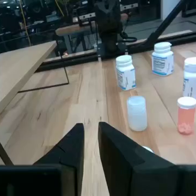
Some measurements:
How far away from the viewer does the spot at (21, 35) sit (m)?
About 3.308 m from the camera.

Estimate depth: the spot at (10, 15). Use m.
3.142 m.

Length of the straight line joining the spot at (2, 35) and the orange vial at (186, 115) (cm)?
approx 383.6 cm

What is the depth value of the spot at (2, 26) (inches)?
The depth is 126.6 in.

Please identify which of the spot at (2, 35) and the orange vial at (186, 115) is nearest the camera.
The orange vial at (186, 115) sits closer.

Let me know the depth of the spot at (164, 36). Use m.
Roughly 0.768 m.

